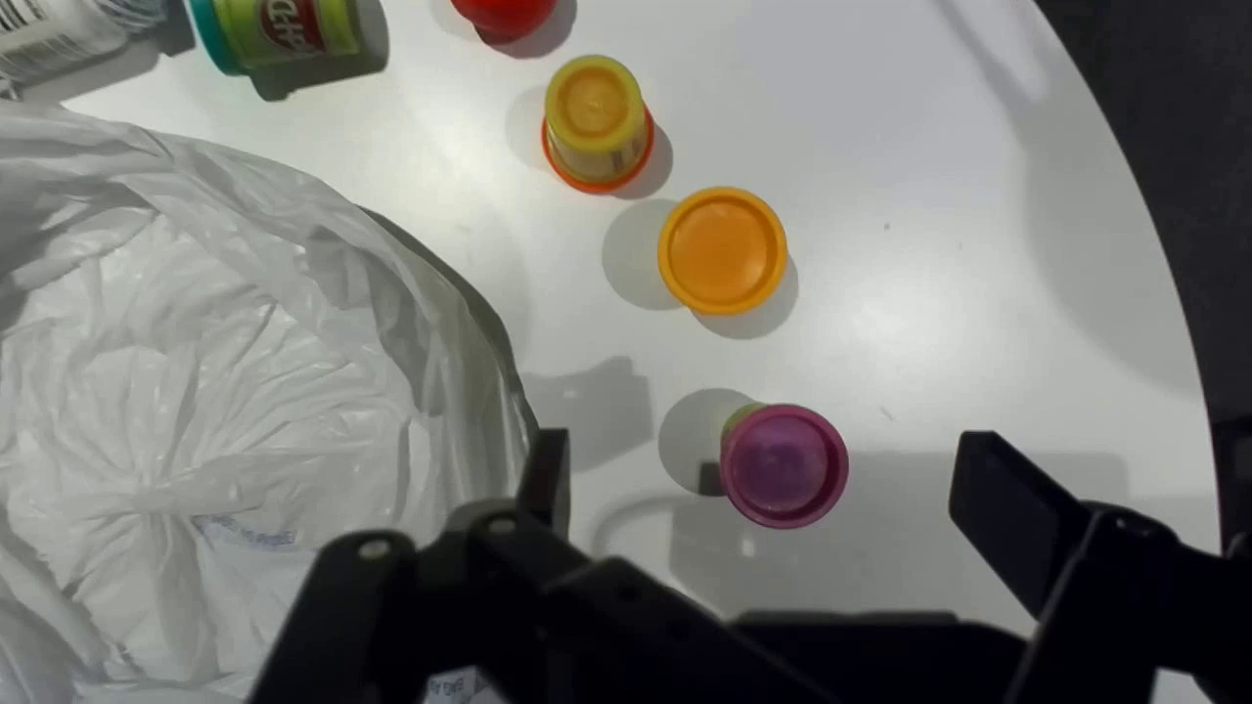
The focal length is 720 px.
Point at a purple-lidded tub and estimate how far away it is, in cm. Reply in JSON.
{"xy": [785, 466], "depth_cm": 28.2}
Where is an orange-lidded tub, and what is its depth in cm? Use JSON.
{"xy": [724, 251], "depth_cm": 28.2}
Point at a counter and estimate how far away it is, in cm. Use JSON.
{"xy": [930, 341], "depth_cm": 33.8}
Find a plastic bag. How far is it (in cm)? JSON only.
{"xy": [439, 341], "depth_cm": 28.0}
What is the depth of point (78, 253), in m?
0.326
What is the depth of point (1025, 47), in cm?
32.5
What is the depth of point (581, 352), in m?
0.338
